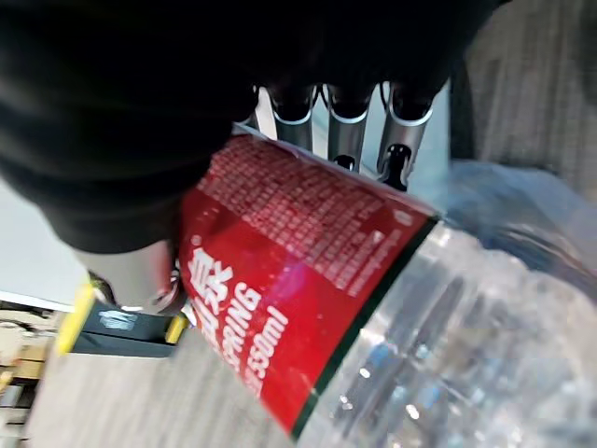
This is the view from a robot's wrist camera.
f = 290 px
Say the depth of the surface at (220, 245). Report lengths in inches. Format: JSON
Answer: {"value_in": 3.2}
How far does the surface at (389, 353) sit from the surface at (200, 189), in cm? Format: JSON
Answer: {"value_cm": 6.7}
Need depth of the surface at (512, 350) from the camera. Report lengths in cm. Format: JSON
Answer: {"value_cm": 6.8}
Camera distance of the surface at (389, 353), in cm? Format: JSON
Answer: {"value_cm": 6.5}
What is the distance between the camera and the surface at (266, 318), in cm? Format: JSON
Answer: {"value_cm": 7.4}
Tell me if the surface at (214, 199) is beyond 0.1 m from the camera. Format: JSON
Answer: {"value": false}
